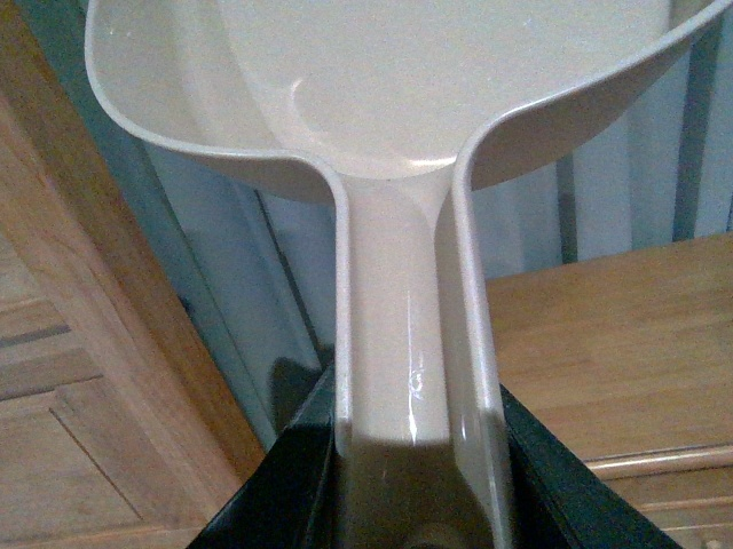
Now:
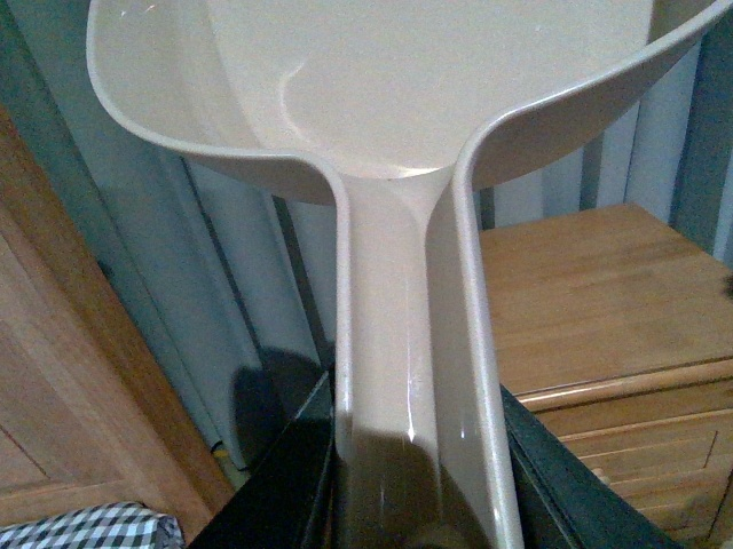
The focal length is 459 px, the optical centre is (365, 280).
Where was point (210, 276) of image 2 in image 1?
[285, 313]
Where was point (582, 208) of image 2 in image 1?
[676, 239]
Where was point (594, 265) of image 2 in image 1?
[698, 306]
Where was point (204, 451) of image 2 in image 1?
hidden
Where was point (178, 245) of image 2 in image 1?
[256, 284]
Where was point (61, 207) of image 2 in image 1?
[160, 269]
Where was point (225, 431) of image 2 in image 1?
hidden
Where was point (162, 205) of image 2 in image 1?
[241, 246]
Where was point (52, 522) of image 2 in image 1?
out of view
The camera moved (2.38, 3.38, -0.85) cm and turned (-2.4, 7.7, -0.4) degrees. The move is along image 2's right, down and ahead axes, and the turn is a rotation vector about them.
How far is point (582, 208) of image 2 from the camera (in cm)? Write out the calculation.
In image 1: (676, 239)
Lens distortion: small
Corrected for the turn = (676, 239) rotated by (2.4, -7.7, 0.4) degrees = (594, 225)
Shift in y = 225 − 208 = 17 px
Pixels from centre = 225 − 280 = -55 px
Depth = (focal length × move down − pixels from centre × move ahead) ÷ shift = (459 × 3.38 − (-55) × (-0.85)) ÷ 17 = (1551.42 − 46.75) ÷ 17 = 1504.67 ÷ 17 = 88.5 cm
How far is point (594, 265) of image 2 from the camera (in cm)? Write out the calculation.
In image 1: (698, 306)
Lens distortion: small
Corrected for the turn = (698, 306) rotated by (2.4, -7.7, 0.4) degrees = (611, 287)
Shift in y = 287 − 265 = 22 px
Pixels from centre = 287 − 280 = 7 px
Depth = (focal length × move down − pixels from centre × move ahead) ÷ shift = (459 × 3.38 − 7 × (-0.85)) ÷ 22 = (1551.42 − (-5.95)) ÷ 22 = 1557.37 ÷ 22 = 70.8 cm
